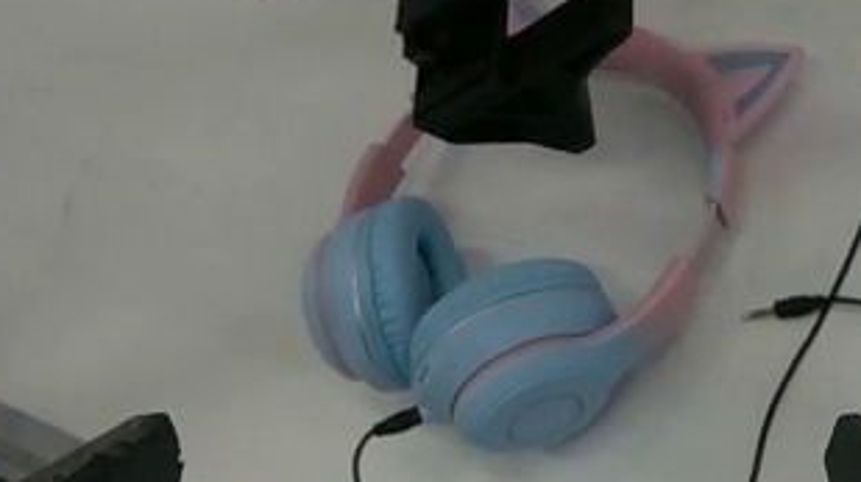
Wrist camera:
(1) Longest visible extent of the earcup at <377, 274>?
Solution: 8.1 centimetres.
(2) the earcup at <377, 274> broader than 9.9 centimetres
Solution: No.
